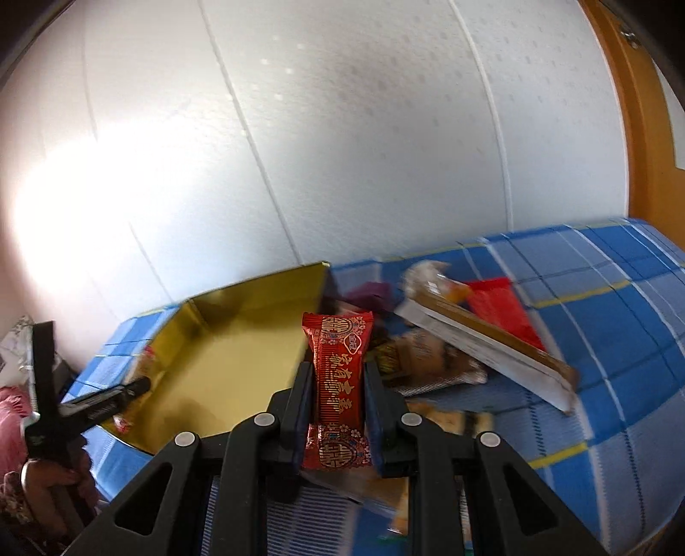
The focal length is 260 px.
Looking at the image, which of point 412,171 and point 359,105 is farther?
point 412,171

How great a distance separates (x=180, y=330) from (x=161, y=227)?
10.49 inches

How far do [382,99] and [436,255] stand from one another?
0.833 feet

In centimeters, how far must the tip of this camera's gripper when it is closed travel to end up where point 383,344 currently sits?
9.2

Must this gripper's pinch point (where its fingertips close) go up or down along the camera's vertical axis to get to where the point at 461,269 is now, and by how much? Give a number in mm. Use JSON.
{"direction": "up", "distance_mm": 74}

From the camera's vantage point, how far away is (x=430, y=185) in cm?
37.5

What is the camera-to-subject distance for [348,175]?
386mm

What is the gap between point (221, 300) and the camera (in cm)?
40.2

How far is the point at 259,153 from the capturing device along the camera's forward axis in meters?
0.379

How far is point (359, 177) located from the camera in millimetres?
386

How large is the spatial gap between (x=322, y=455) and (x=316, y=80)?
1.471ft

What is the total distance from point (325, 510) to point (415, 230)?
411 mm

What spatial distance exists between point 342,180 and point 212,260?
0.318 m

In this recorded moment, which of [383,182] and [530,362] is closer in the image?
[530,362]

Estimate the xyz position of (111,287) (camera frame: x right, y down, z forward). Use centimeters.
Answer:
(-72.9, -3.3, 61.3)

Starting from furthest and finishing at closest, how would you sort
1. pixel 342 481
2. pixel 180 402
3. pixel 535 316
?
pixel 180 402, pixel 535 316, pixel 342 481

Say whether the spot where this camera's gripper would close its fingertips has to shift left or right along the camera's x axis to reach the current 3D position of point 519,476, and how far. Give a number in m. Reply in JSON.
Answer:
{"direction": "right", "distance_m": 0.050}

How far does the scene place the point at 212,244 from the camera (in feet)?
1.604

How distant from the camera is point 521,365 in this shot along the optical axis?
0.155 meters

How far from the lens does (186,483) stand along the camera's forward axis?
0.047 meters

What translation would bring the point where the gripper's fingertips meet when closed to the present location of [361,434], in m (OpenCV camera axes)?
(0.009, 0.022, -0.029)

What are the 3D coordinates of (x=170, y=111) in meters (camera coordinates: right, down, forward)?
(-0.319, -0.356, 0.329)

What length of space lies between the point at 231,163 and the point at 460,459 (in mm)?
489

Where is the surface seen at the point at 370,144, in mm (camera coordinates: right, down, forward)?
(51, -235, 352)

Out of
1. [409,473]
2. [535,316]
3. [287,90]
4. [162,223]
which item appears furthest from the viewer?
[162,223]

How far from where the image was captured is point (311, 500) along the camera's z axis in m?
0.145

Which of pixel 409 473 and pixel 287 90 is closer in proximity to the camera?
pixel 409 473
